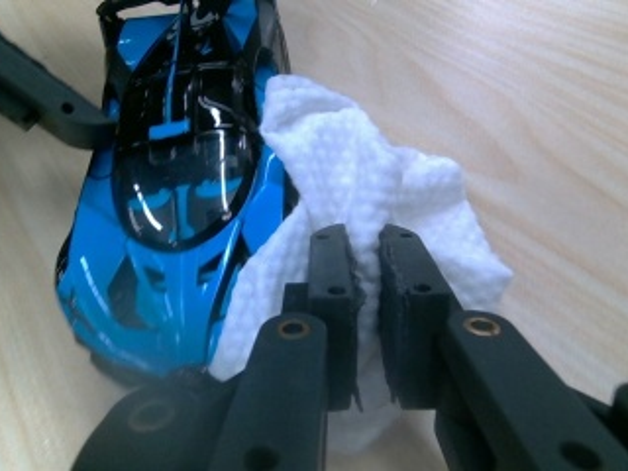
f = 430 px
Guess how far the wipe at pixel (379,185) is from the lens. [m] 0.088 m
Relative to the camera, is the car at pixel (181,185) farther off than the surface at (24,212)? nope
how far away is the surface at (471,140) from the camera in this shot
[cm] 14.3 cm
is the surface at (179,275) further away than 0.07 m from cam yep
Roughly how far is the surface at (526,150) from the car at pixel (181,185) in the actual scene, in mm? 109 mm
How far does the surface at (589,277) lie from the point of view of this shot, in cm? 11.3 cm
